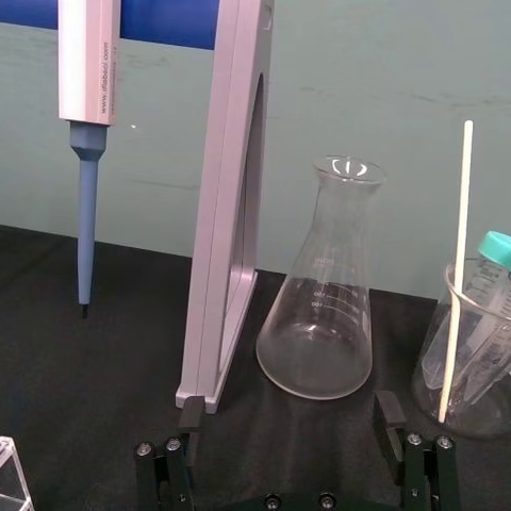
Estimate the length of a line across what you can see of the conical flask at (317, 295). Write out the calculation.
Physical size ≈ 15.3 cm
Opposite edges: (311, 397), (327, 157)
Apparent size = √((327 − 311)² + (397 − 157)²) = 241 px
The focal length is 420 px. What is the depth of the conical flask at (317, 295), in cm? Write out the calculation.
Distance = focal length × physical size / apparent size = 420 × 15.3 / 241 = 26.7 cm
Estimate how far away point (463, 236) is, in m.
0.264
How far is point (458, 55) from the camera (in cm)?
51.9
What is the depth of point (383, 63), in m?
0.538
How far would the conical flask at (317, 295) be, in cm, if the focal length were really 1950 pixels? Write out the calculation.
Distance = focal length × physical size / apparent size = 1950 × 15.3 / 241 = 123.8 cm
